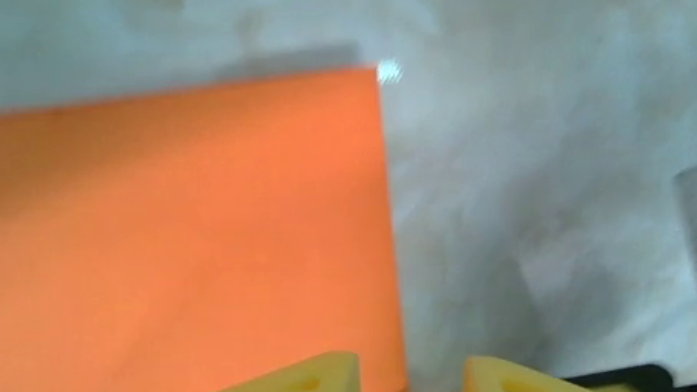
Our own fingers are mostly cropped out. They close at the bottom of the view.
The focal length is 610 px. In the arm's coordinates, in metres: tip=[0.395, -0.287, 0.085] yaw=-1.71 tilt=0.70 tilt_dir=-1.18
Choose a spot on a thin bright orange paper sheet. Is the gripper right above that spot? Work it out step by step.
Thin bright orange paper sheet: pixel (157, 249)
Where the gripper would land: (250, 272)
Offset right in the picture ~ -0.021 m
Offset up in the picture ~ 0.008 m
Picture right, in the arm's axes = (cos(yaw), sin(yaw)) = (cos(-1.71), sin(-1.71)) = (-0.139, -0.990)
Picture up, in the arm's axes = (-sin(yaw), cos(yaw)) = (0.990, -0.139)
Move = offset right * picture right + offset up * picture up = -0.021 * (-0.139, -0.990) + 0.008 * (0.990, -0.139) = (0.011, 0.020) m
Target = tip + move = (0.395, -0.287) + (0.011, 0.020) = (0.406, -0.267) m
Distance to move = sqrt(0.011**2 + 0.020**2) = 0.023 m
Lined up (within 0.02 m)? 0.023 >= 0.02, so no
